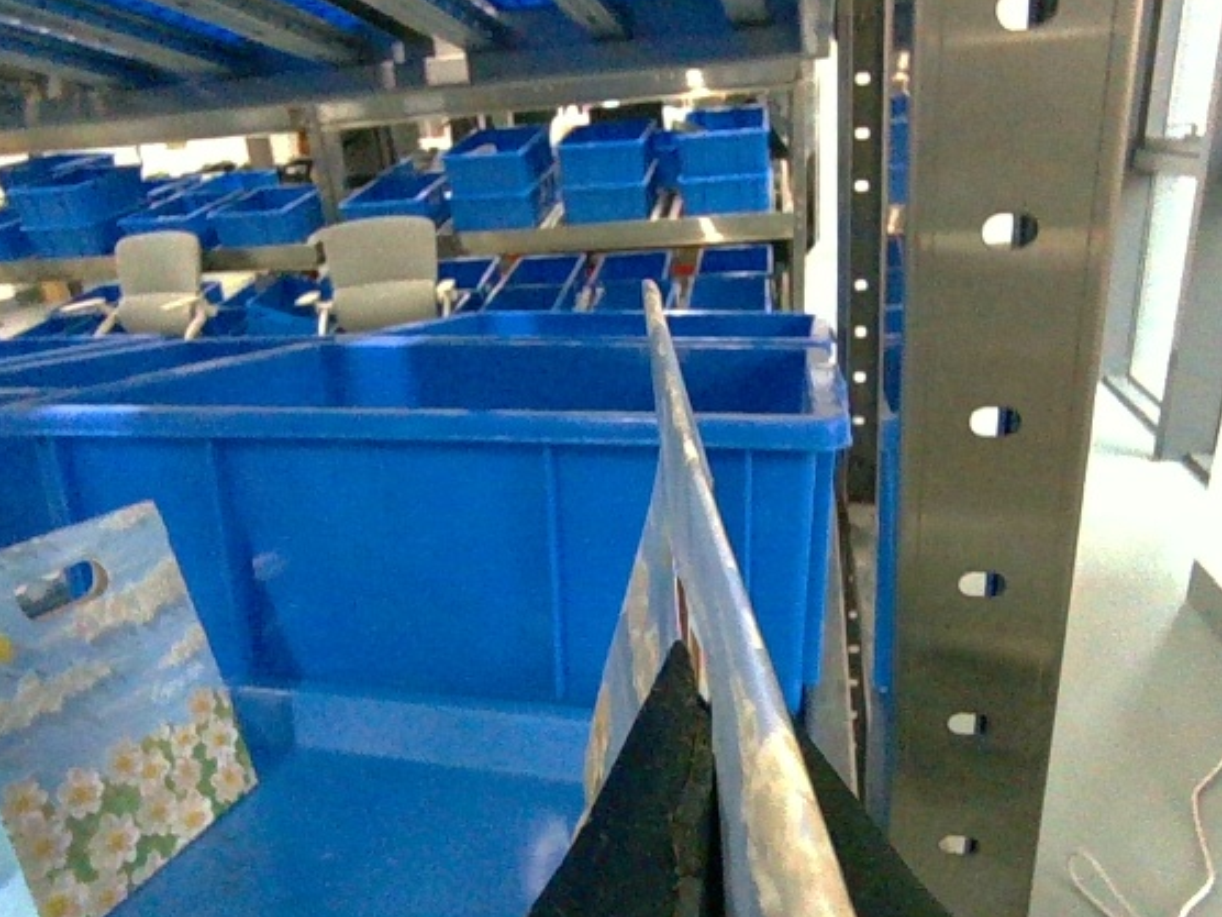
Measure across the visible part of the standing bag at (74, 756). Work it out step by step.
Real span ≈ 15.6 cm
Edges: (13, 547), (118, 903)
Span in the image = sqrt((118 - 13)^2 + (903 - 547)^2) = 371 px
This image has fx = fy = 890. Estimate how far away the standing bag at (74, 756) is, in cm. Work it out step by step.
Distance = focal length * real span / span in the image = 890 * 15.6 / 371 = 37.4 cm
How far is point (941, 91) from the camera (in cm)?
21.2
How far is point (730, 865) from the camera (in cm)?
7.3
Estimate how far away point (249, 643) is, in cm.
50.6
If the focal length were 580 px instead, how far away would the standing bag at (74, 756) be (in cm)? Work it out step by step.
Distance = focal length * real span / span in the image = 580 * 15.6 / 371 = 24.4 cm
